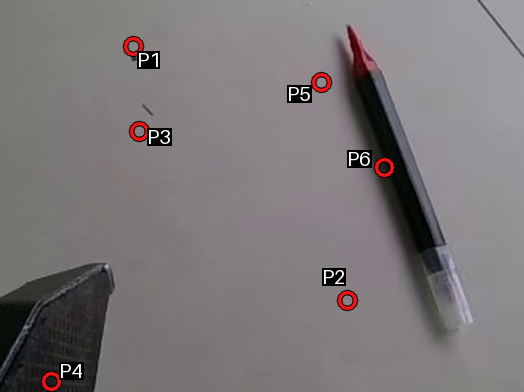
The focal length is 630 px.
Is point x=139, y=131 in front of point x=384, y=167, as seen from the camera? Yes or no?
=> Yes
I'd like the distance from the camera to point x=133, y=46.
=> 24.6 centimetres
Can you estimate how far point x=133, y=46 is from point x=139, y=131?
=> 3.9 centimetres
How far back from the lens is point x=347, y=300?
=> 23.2 centimetres
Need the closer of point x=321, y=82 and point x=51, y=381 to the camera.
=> Point x=51, y=381
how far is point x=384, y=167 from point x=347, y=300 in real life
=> 6.5 centimetres
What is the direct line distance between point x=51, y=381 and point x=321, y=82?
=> 22.1 centimetres
